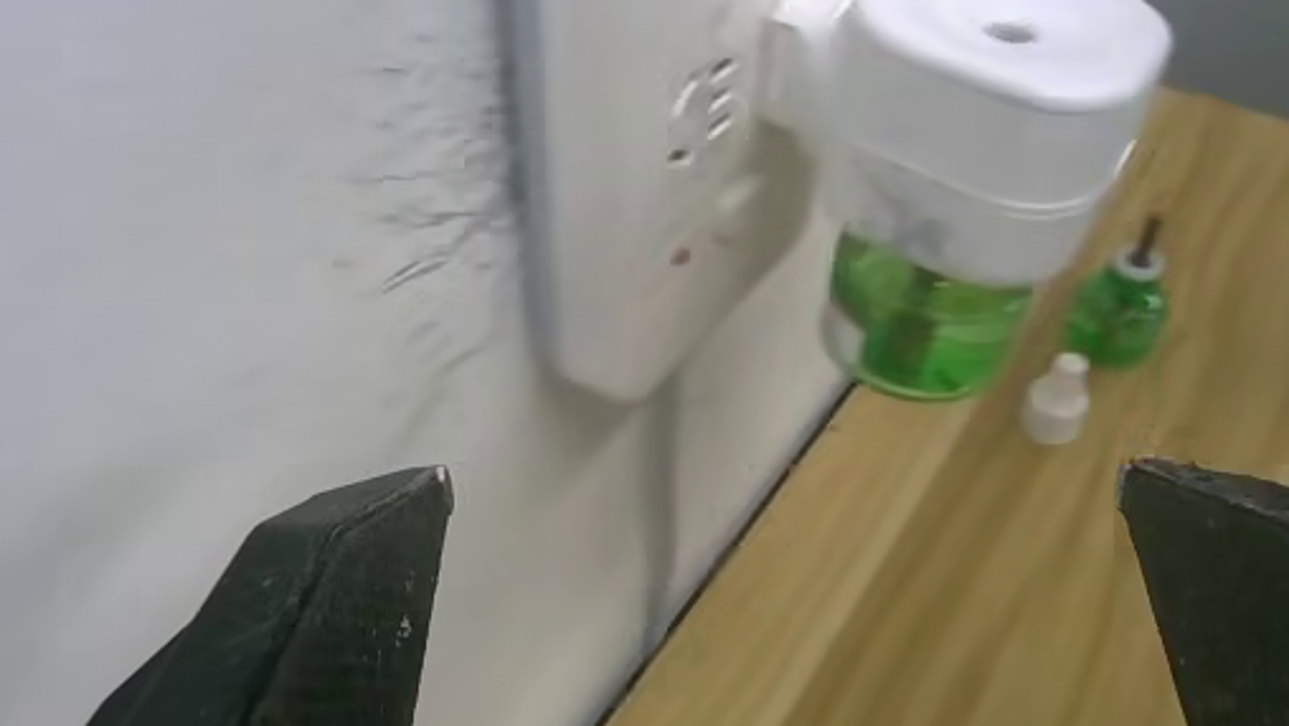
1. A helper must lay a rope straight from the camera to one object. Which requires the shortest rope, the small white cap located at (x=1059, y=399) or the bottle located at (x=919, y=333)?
the bottle
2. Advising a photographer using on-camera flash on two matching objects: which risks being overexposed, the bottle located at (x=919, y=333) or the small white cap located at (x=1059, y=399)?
the bottle
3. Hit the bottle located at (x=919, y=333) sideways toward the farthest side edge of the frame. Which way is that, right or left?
left
